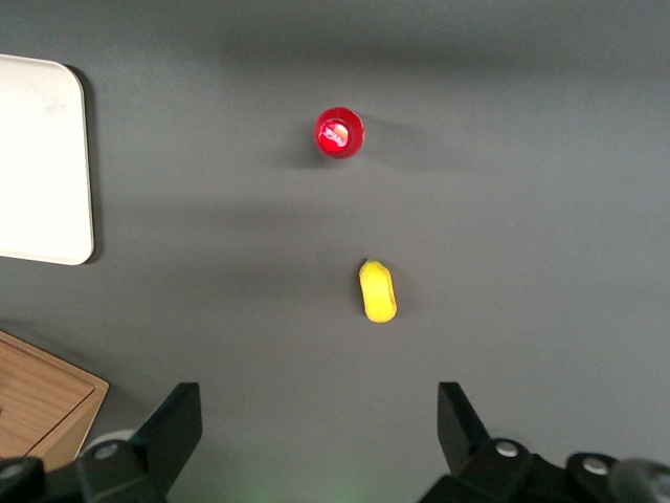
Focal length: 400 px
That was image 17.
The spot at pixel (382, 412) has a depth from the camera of 63.0 cm.
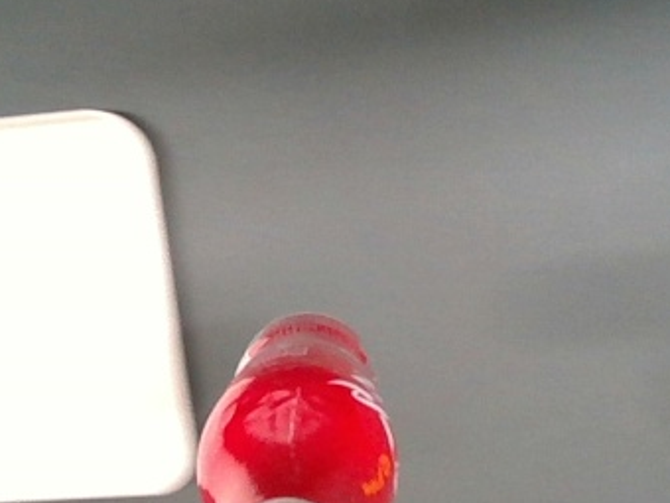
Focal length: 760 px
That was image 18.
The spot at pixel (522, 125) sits 47.9 cm from the camera.
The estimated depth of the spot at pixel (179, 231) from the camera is 49.8 cm.
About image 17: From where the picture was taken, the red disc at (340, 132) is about 33.3 cm away.
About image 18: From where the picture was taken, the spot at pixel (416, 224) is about 49.2 cm away.
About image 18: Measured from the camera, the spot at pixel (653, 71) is 47.1 cm away.
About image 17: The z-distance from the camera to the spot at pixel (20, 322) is 60.4 cm.
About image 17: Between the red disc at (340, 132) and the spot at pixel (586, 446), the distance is 64.2 cm.
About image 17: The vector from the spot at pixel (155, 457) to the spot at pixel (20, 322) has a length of 66.2 cm.
